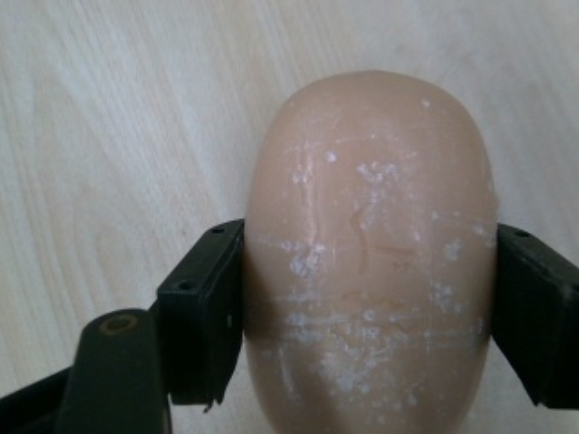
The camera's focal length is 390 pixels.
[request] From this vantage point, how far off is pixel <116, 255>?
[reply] roughly 12.8 cm
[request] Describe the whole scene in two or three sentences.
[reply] A rounded, tan object that looks like a bar of soap sits between two black gripper fingers. Its surface has white specks, scratches and shallow dents. Behind it is a pale surface with a light wood grain.
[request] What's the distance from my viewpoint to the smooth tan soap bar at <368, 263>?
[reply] roughly 6.9 cm
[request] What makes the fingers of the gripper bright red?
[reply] The gripper's fingers are not red; they are black.
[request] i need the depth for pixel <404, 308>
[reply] roughly 6.9 cm
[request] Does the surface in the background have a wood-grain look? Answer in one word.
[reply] Yes
